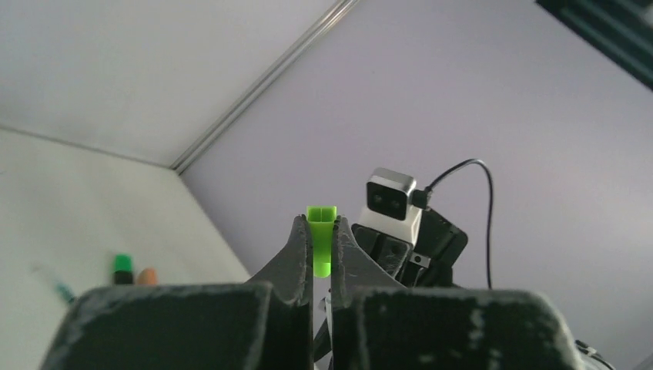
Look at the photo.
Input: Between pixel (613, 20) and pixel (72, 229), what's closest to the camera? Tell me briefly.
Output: Comparing pixel (613, 20) with pixel (72, 229), the nearer to the camera is pixel (72, 229).
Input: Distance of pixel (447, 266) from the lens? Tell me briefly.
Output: Measured from the camera, pixel (447, 266) is 14.6 inches away.
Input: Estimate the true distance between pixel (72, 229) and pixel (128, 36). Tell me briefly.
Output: Measured in 3D, the distance from pixel (72, 229) to pixel (128, 36) is 13.0 inches.
